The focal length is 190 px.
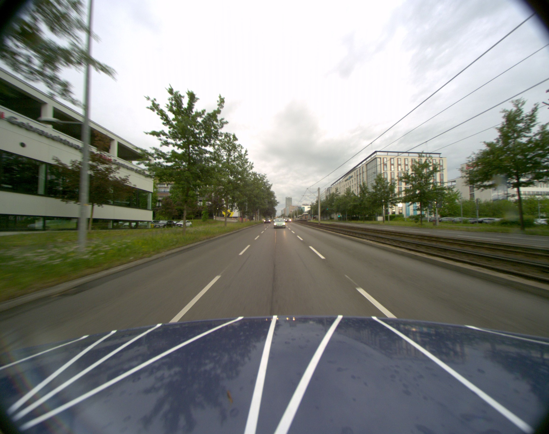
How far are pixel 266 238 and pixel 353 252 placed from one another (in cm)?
791

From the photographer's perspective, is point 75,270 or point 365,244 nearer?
point 75,270

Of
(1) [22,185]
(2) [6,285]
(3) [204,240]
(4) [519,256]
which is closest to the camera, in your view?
(2) [6,285]

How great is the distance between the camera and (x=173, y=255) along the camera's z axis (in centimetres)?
908

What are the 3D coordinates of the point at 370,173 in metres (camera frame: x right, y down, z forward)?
(37.59, -17.92, 76.23)

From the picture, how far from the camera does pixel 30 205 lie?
44.2ft

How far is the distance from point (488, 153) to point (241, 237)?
2523 centimetres

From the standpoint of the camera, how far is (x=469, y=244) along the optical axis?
35.5 feet

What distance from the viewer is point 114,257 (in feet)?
23.2

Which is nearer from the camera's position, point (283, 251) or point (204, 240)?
point (283, 251)

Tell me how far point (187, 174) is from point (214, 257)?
6623 mm

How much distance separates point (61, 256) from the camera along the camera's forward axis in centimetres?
593

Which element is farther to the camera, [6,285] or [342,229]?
[342,229]

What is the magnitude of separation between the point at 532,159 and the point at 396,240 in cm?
1567

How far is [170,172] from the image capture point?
1173 cm

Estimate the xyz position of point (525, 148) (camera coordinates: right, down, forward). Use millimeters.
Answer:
(21287, -6002, 16399)

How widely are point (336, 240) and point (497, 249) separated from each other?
299 inches

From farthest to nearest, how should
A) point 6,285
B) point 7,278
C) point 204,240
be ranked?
point 204,240 → point 7,278 → point 6,285

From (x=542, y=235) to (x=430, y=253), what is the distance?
17252mm

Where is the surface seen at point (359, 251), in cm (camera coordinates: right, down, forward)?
(391, 149, 896)

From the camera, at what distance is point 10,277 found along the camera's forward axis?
4.31m

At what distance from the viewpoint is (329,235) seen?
635 inches

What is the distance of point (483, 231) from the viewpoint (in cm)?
2094
